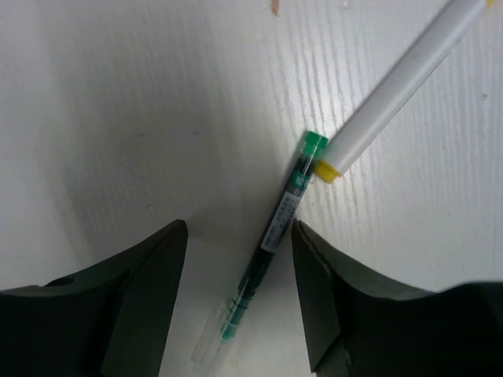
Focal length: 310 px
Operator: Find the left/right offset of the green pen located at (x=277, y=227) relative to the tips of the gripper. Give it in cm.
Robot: Something like 1.8 cm right.
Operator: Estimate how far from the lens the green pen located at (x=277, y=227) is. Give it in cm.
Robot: It's about 14.5 cm away.
